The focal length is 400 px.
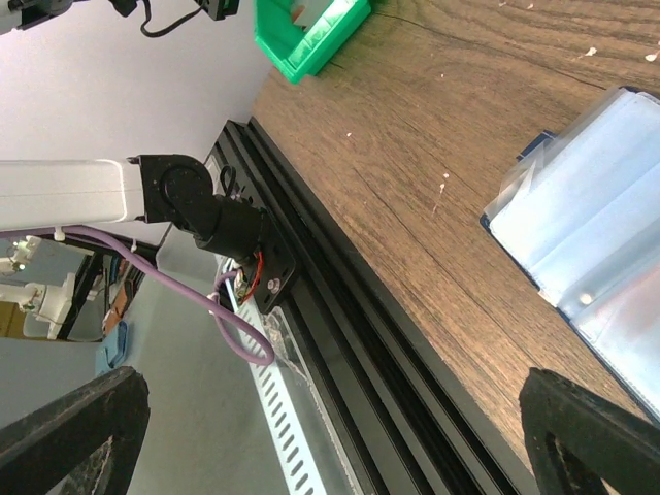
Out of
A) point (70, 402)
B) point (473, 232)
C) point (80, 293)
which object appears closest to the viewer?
point (70, 402)

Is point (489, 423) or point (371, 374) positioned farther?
point (371, 374)

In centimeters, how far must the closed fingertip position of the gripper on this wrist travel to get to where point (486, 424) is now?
16.6

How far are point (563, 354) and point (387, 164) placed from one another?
0.202 meters

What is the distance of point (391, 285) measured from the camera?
0.995ft

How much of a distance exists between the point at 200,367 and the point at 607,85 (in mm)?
479

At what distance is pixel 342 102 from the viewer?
0.426m

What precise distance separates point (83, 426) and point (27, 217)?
1.043 ft

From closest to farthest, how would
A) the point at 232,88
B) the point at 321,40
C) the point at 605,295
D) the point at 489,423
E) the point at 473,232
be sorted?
the point at 605,295 < the point at 489,423 < the point at 473,232 < the point at 321,40 < the point at 232,88

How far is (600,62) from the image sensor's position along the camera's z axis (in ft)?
0.753

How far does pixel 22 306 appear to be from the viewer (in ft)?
3.779

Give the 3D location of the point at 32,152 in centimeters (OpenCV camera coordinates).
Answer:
(-44.7, -14.4, 60.2)

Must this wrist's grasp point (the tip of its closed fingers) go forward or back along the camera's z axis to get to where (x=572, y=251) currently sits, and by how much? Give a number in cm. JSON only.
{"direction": "forward", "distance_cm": 10.6}

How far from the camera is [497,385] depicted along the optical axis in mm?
223

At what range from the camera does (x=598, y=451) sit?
0.222 ft

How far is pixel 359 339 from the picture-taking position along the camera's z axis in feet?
1.014

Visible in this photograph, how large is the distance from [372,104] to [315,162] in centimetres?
8.7

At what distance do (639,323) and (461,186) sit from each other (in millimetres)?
138

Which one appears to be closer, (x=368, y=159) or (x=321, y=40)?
(x=368, y=159)

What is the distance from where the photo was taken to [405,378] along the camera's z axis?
27.6 cm

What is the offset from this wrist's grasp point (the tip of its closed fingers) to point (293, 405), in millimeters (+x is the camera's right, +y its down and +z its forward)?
(-31, 101, 248)

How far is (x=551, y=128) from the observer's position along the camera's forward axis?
0.791 feet

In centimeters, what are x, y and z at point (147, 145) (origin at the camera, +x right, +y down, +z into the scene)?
(-29.9, -16.9, 66.5)

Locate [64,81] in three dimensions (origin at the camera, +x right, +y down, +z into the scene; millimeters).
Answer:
(-375, -235, 566)

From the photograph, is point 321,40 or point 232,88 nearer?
point 321,40

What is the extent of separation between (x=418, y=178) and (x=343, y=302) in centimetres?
11.9

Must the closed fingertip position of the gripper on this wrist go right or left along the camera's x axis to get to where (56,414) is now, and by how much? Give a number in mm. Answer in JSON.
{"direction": "left", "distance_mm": 48}
